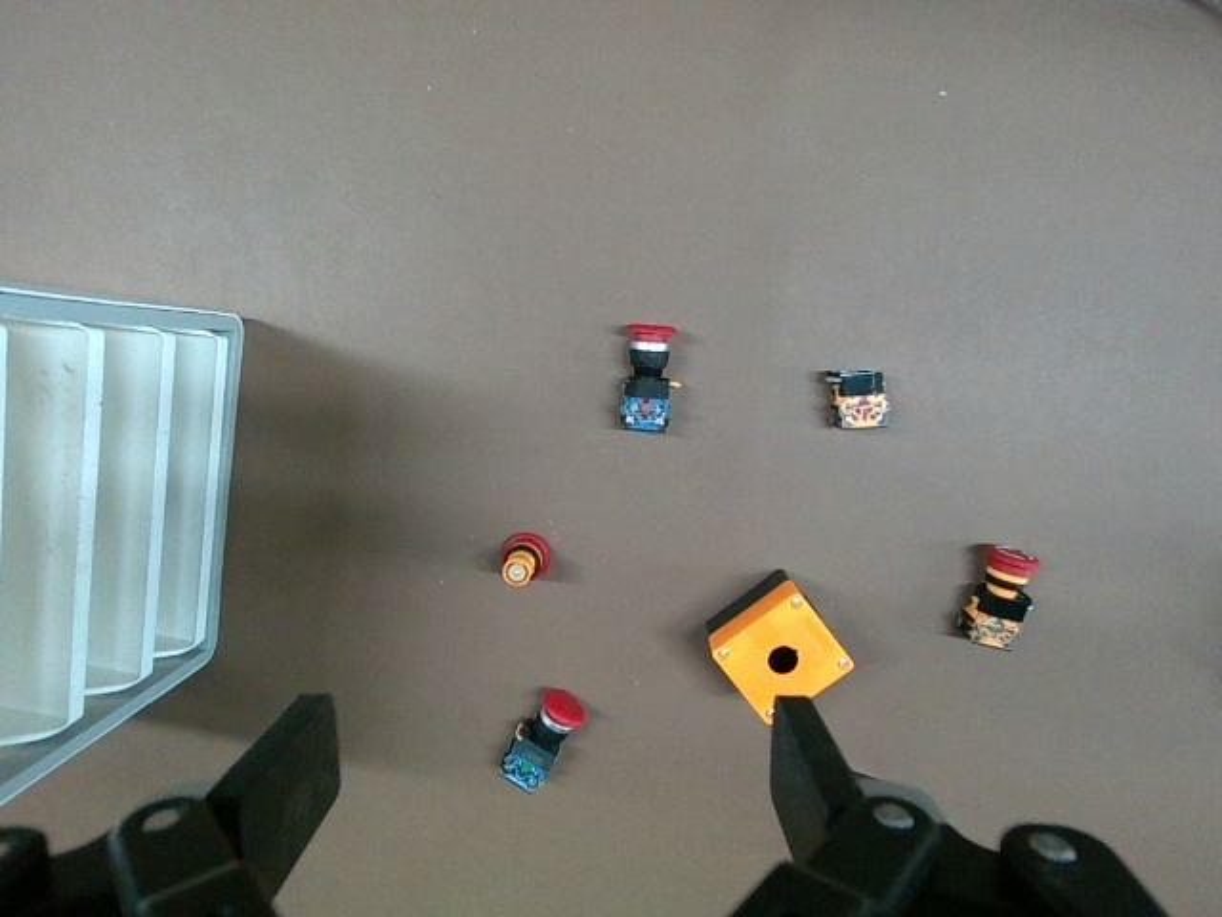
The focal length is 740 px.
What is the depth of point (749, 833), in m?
0.620
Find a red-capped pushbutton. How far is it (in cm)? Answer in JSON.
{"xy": [562, 711], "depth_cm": 58.4}
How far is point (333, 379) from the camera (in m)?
0.575
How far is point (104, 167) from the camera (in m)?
0.557
